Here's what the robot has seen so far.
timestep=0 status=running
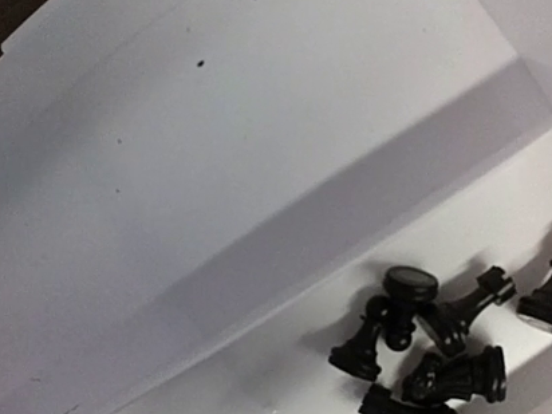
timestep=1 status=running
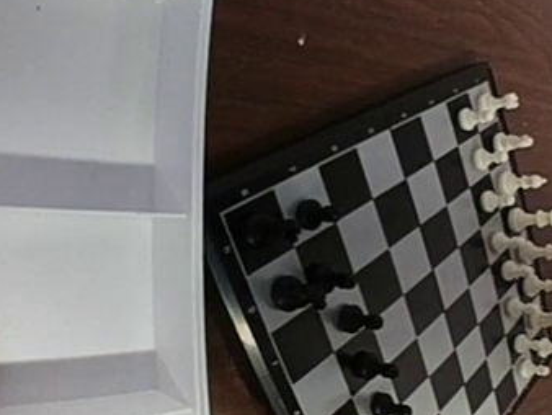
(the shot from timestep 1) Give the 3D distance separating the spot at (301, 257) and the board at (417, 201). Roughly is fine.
approx 0.10 m
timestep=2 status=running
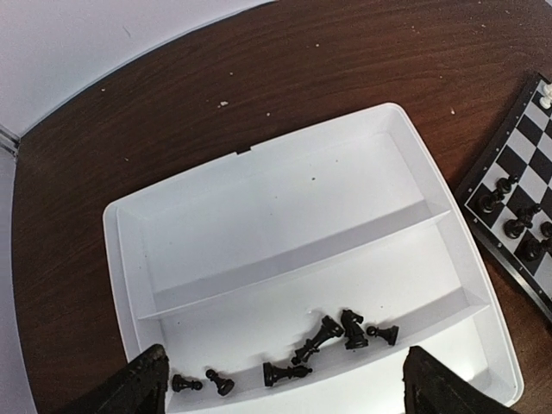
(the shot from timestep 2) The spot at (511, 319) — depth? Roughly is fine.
The spot at (511, 319) sits about 0.19 m away.
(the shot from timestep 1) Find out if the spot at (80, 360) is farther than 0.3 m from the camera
Nope.
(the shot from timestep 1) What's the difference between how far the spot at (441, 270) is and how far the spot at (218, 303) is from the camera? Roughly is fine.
Estimated 0.08 m.
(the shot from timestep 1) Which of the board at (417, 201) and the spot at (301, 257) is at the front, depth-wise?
It's the spot at (301, 257).
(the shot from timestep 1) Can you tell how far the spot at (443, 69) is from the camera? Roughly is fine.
It's roughly 0.39 m from the lens.
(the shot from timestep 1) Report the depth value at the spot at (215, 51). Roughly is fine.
The spot at (215, 51) sits about 0.27 m away.
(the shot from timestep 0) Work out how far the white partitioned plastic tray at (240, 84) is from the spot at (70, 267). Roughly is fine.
I get 0.08 m.
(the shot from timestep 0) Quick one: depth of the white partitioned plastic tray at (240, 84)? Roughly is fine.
Roughly 0.14 m.
